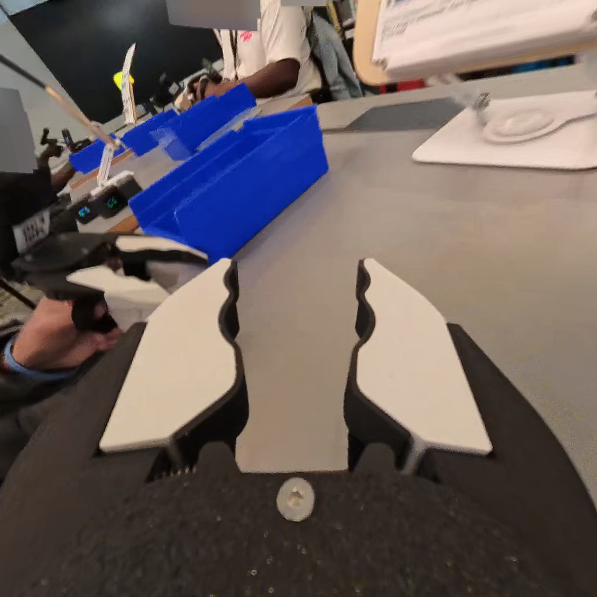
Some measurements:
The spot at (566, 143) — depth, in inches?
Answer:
The camera is 12.6 inches from the spot at (566, 143).
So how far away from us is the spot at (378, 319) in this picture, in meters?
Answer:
That's 0.093 meters.
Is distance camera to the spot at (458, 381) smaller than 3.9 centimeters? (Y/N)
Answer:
N
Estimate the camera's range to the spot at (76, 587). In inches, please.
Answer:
It's roughly 1.7 inches from the lens.
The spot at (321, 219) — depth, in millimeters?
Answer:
Somewhere near 425 millimeters.
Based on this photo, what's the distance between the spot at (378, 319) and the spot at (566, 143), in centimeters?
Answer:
38.8 centimeters
